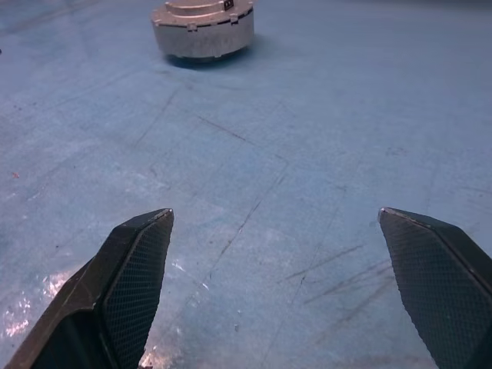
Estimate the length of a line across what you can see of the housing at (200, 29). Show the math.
True size ≈ 9.3 cm
Edge pixels: (153, 29), (254, 29)
Size in pixels = 254 − 153 = 101 px
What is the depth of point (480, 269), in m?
0.063
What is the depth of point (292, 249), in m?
0.138
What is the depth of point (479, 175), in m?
0.165
